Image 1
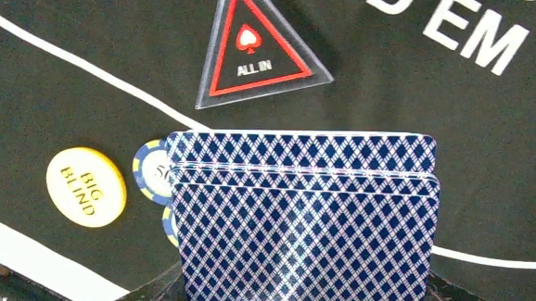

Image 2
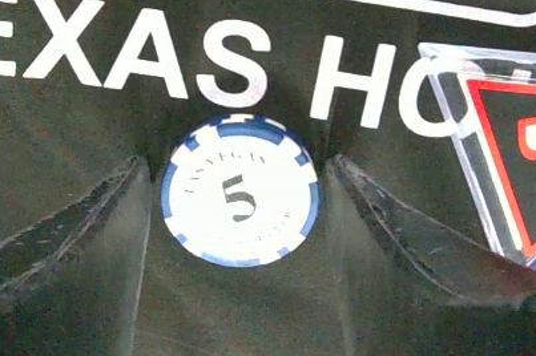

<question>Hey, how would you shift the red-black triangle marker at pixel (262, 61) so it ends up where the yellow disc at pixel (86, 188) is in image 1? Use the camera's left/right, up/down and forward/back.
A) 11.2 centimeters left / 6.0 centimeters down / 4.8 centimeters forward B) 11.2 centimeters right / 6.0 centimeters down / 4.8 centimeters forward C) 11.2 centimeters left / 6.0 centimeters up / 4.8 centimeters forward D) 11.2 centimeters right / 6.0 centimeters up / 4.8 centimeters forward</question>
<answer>A) 11.2 centimeters left / 6.0 centimeters down / 4.8 centimeters forward</answer>
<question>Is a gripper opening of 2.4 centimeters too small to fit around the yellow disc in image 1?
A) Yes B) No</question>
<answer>A) Yes</answer>
